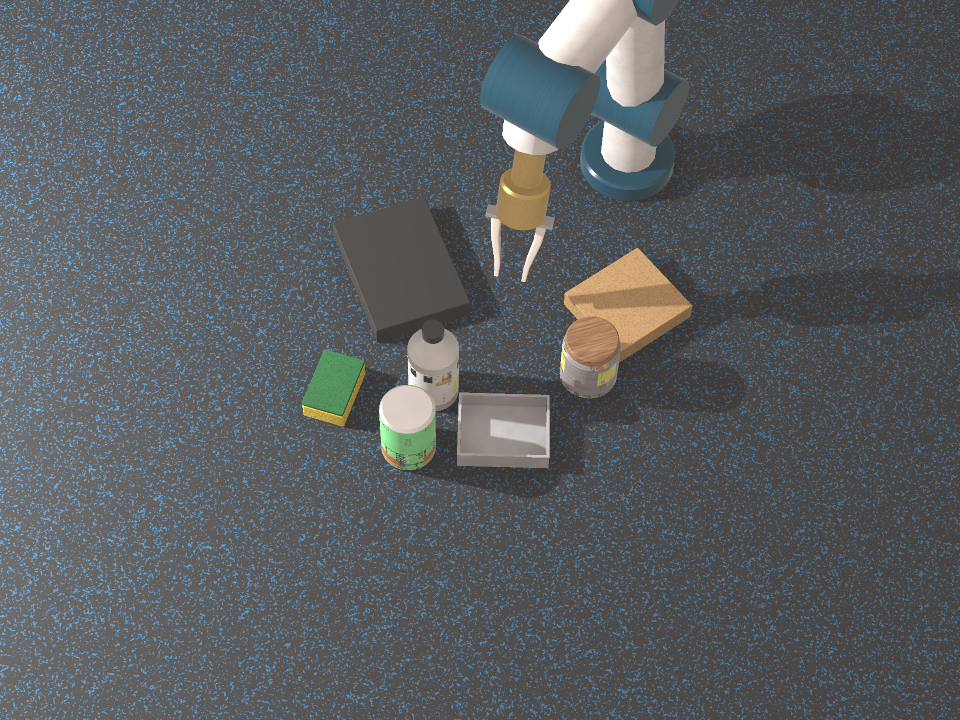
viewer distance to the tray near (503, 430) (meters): 2.70
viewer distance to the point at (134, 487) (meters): 2.65
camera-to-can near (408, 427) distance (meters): 2.57
